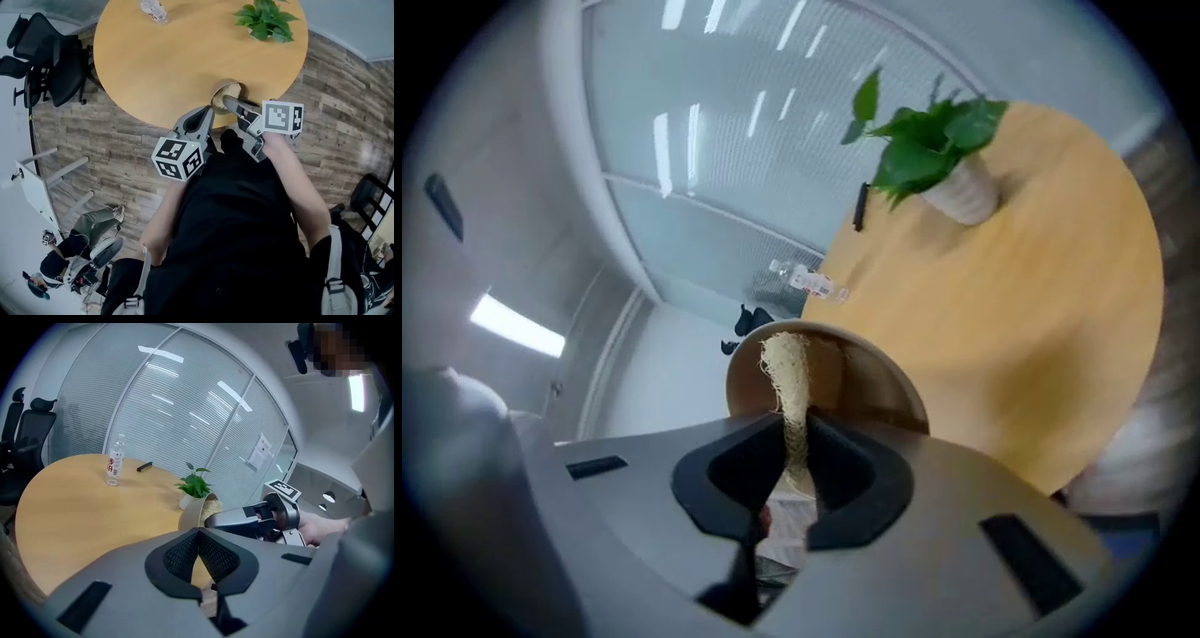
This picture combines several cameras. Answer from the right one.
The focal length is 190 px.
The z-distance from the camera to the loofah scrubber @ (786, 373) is 96 mm.
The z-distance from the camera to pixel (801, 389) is 97 mm.
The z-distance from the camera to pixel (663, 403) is 2279 mm.
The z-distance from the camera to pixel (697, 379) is 2576 mm.
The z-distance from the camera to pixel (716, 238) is 1231 mm.
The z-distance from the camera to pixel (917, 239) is 306 mm.
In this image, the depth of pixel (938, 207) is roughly 198 mm.
